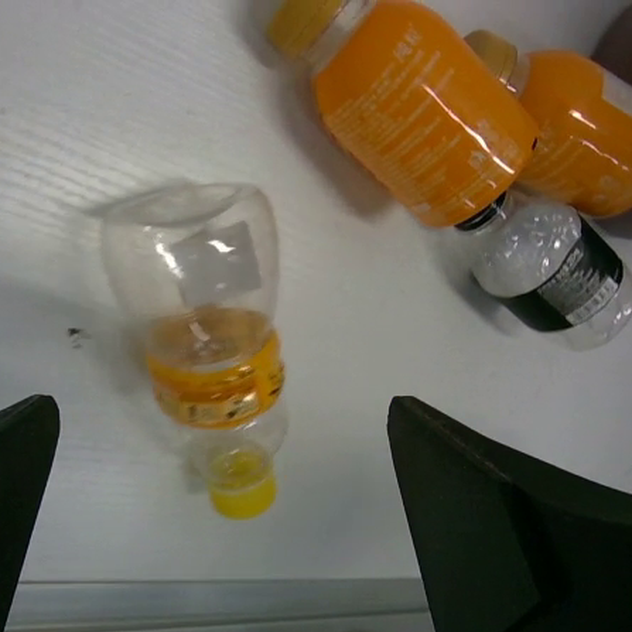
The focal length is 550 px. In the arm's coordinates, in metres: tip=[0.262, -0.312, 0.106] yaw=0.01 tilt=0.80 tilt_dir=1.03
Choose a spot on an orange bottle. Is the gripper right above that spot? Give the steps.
Orange bottle: at (608, 144)
Where the gripper would land: (117, 338)
Offset right in the image ≈ 0.223 m
Offset up in the image ≈ 0.083 m
Image right, in the arm's axes = (cos(yaw), sin(yaw)) = (cos(0.01), sin(0.01)) = (1.000, 0.010)
Image up, in the arm's axes = (-sin(yaw), cos(yaw)) = (-0.010, 1.000)
Move = offset right × image right + offset up × image up = 0.223 × (1.000, 0.010) + 0.083 × (-0.010, 1.000) = (0.222, 0.085) m
New position = tip + move = (0.262, -0.312) + (0.222, 0.085) = (0.484, -0.227) m
Distance to move = √(0.222² + 0.085²) = 0.238 m
Lined up (within 0.02 m)? 0.238 ≥ 0.02, so no
